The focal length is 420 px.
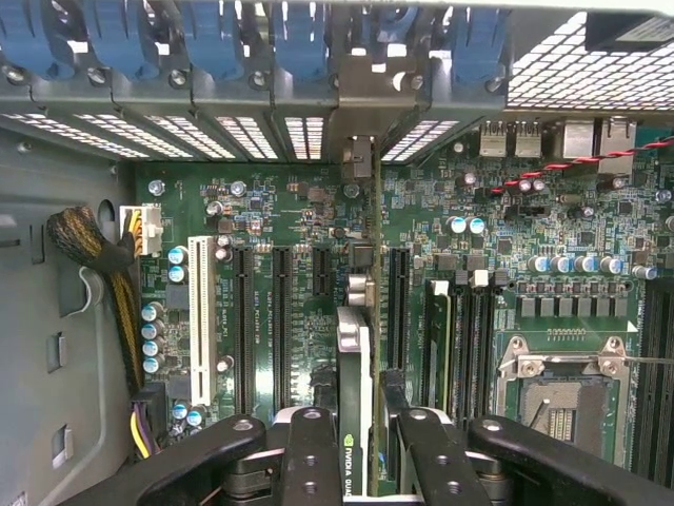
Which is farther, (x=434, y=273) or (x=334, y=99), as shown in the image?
(x=434, y=273)

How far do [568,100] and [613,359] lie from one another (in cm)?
14.6

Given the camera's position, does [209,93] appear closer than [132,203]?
Yes

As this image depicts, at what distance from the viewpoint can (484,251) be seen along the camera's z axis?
8.75 inches

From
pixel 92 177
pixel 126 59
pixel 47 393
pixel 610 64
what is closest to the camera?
pixel 126 59

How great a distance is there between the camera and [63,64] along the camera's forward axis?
0.10m

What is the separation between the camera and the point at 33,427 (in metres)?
0.15

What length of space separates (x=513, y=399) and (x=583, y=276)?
3.06 inches

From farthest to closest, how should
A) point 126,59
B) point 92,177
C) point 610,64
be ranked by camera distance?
point 92,177, point 610,64, point 126,59

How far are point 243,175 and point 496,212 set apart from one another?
0.442 ft

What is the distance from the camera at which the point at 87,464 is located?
0.18 meters

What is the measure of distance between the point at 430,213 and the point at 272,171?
0.281ft

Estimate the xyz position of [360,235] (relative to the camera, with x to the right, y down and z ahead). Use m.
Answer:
(0.013, -0.012, 0.218)

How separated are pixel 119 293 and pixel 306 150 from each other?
113 millimetres

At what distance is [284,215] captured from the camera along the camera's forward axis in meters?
0.22

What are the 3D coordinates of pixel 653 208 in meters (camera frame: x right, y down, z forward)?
(0.174, -0.027, 0.225)

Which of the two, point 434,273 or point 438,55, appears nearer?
point 438,55

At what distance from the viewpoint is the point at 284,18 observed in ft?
0.29

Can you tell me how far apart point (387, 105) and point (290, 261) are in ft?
0.40

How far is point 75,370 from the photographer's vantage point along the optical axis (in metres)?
0.17

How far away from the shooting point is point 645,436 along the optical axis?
235 millimetres

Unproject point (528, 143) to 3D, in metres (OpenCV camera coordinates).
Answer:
(0.095, -0.056, 0.203)

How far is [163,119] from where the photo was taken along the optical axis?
4.85 inches
